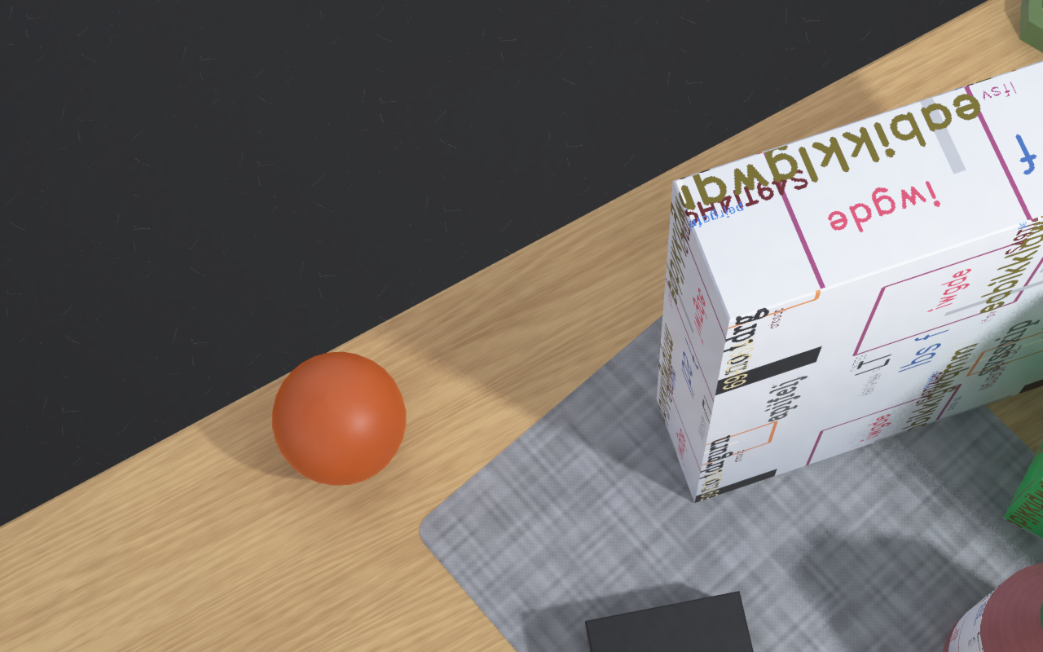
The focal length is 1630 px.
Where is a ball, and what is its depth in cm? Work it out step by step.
Location: (339, 418)
Opposite edges: (272, 418), (405, 418)
Apparent size = 405 - 272 = 133 px
Actual size ≈ 6.5 cm
Depth = focal length × actual size / apparent size = 1630 × 6.5 / 133 = 79.7 cm
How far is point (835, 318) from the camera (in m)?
0.603
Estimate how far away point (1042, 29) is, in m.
0.878
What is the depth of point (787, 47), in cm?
179.2
